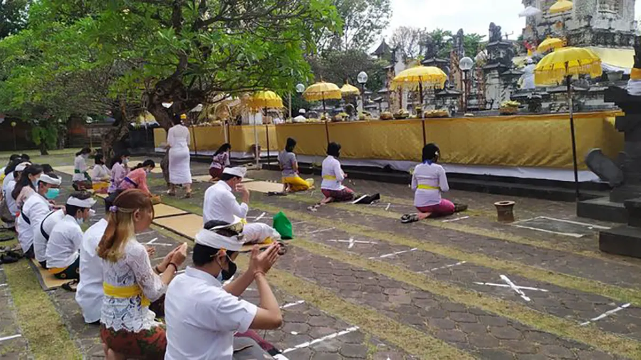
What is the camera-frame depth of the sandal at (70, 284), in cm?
556.6
